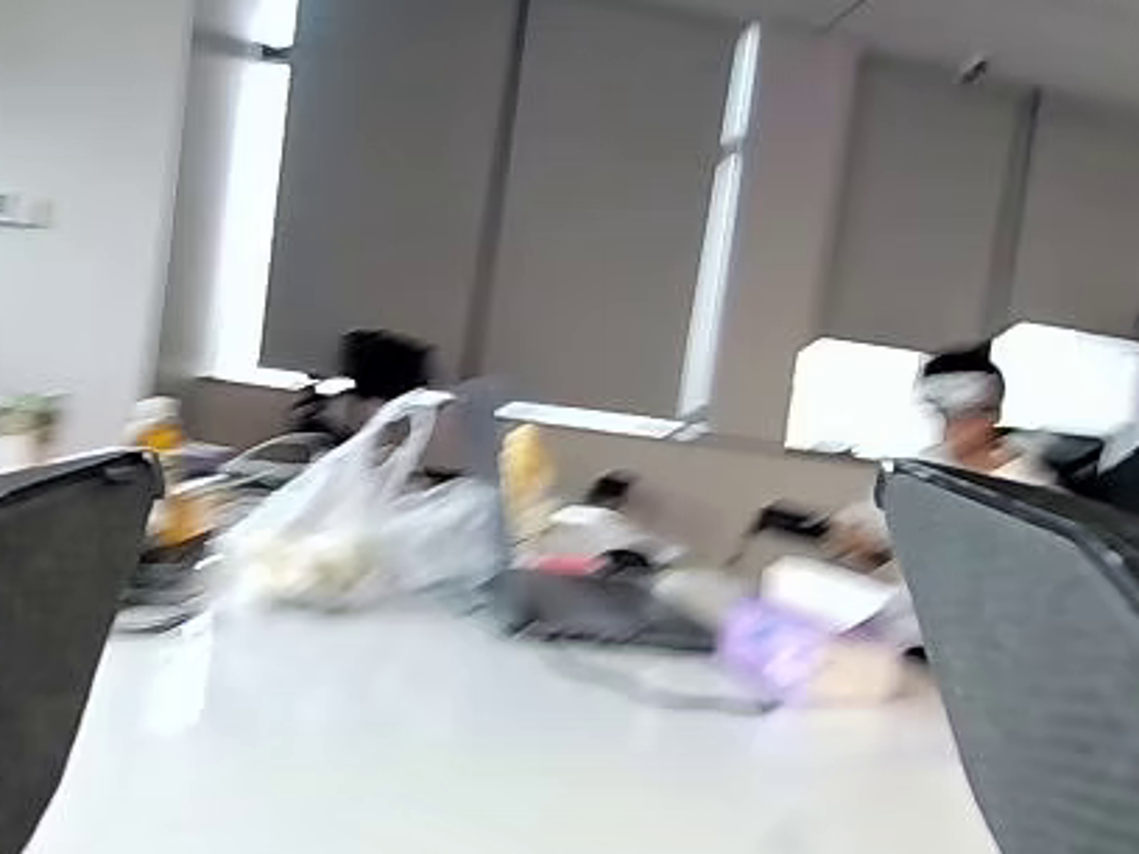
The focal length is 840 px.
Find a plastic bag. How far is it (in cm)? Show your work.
Pixel: (344, 537)
Edges: (243, 589), (461, 480)
Apparent size = sqrt((461 - 243)**2 + (589 - 480)**2) = 244 px
Real size ~ 23.9 cm
Distance from the camera = focal length * real size / apparent size = 840 * 23.9 / 244 = 82.3 cm
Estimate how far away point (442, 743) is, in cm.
53.7
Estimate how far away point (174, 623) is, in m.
0.723
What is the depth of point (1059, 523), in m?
0.066
